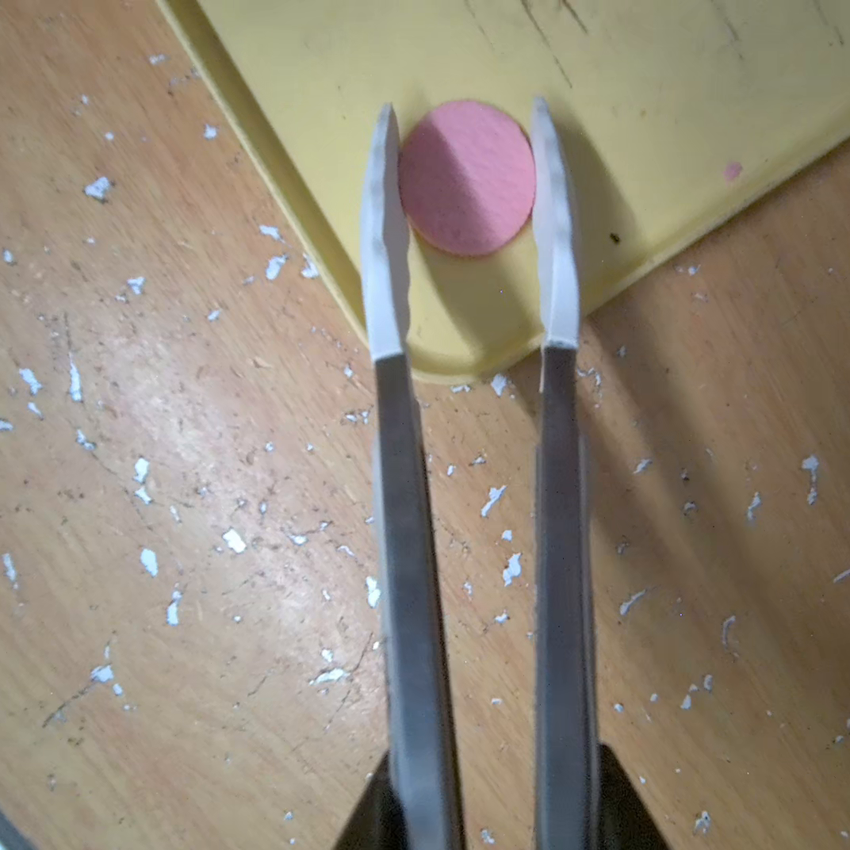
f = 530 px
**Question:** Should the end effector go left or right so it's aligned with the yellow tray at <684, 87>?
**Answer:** I'd say right.

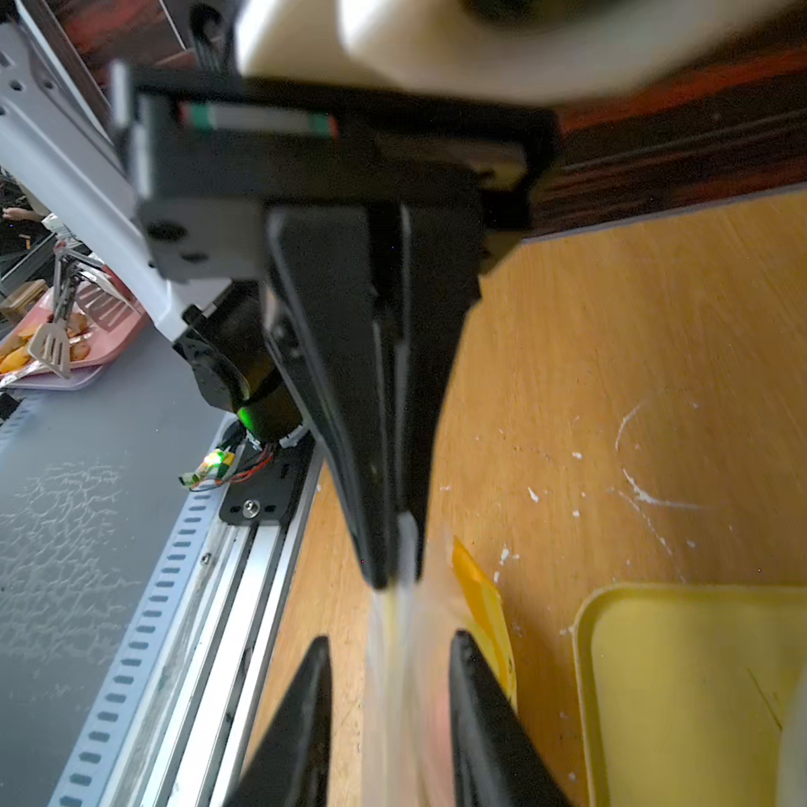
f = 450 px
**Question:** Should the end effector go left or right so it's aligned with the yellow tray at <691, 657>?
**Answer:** I'd say right.

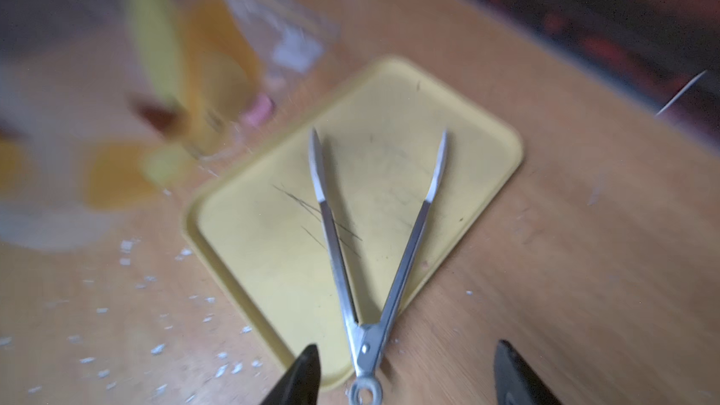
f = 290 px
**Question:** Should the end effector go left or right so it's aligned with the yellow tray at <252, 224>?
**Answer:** I'd say left.

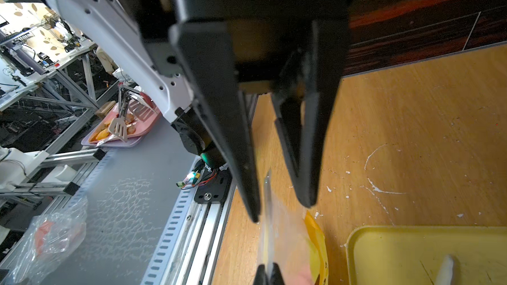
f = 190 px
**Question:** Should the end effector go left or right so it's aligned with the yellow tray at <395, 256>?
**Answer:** I'd say right.

